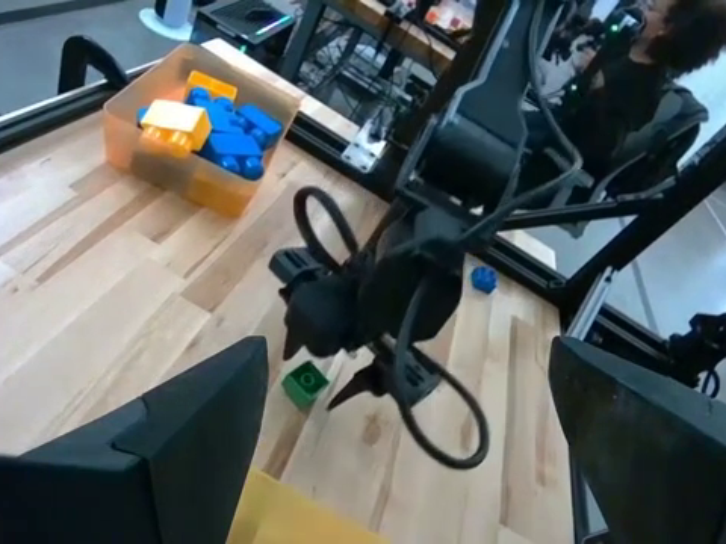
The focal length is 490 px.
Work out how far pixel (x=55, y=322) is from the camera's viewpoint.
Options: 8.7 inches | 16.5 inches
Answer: 16.5 inches
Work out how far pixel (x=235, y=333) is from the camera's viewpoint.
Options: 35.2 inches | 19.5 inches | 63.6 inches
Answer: 19.5 inches
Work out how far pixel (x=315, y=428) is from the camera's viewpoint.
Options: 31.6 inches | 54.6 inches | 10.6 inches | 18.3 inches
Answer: 18.3 inches
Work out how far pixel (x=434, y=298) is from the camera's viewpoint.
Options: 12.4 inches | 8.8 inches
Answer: 12.4 inches
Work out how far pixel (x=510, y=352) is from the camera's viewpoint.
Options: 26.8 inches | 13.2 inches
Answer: 26.8 inches
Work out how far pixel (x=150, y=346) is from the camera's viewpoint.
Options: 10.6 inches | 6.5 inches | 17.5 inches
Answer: 17.5 inches
